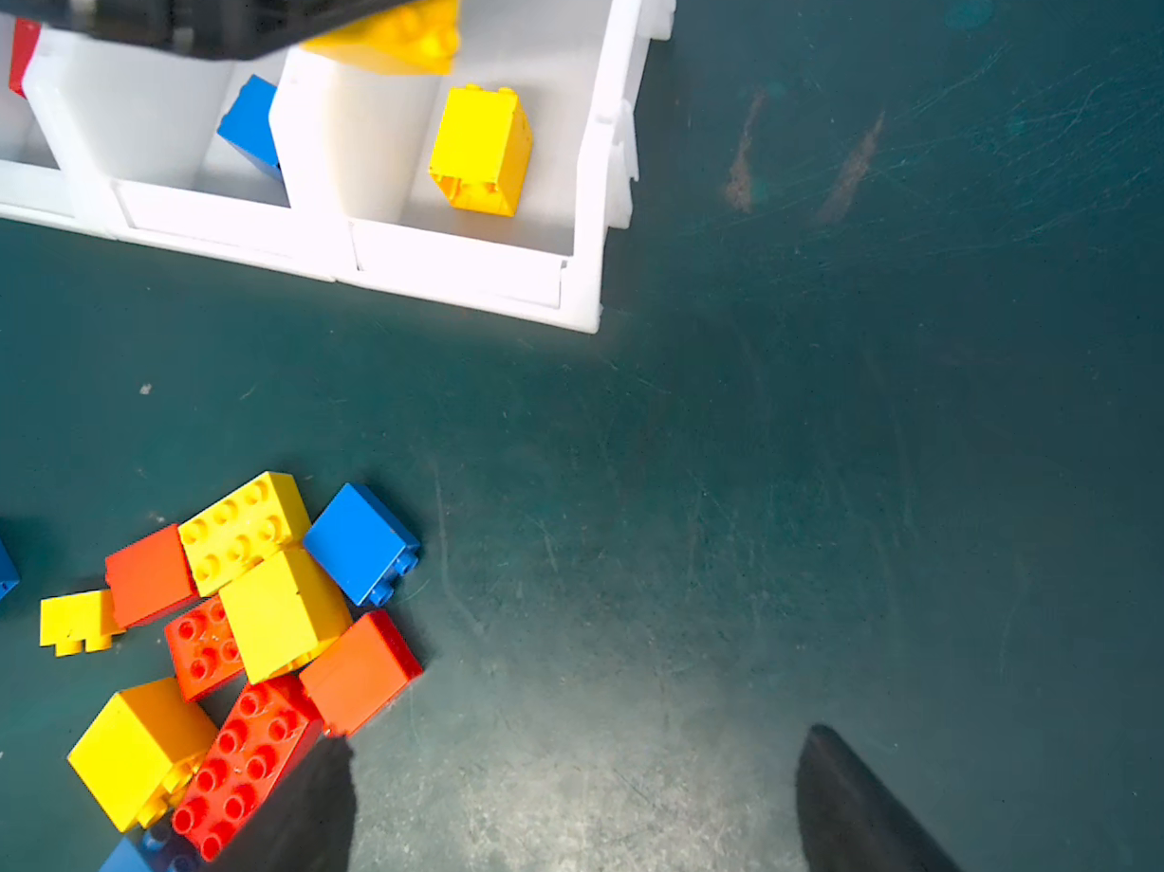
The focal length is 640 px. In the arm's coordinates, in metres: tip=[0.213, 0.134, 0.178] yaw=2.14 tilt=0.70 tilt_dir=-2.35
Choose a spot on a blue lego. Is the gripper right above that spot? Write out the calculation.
Blue lego: at (249, 120)
Spot straight below the gripper: (635, 660)
Error right in the picture ≈ -0.175 m
Error up in the picture ≈ 0.227 m
Picture right, in the arm's axes = (cos(yaw), sin(yaw)) = (cos(2.14), sin(2.14)) = (-0.539, 0.842)
Picture up, in the arm's axes = (-sin(yaw), cos(yaw)) = (-0.842, -0.539)
Move = error right * picture right + error up * picture up = -0.175 * (-0.539, 0.842) + 0.227 * (-0.842, -0.539) = (-0.097, -0.270) m
New position = tip + move = (0.213, 0.134) + (-0.097, -0.270) = (0.116, -0.136) m
Distance to move = sqrt((-0.097)^2 + (-0.270)^2) = 0.287 m
Lined up (within 0.02 m)? 0.287 >= 0.02, so no
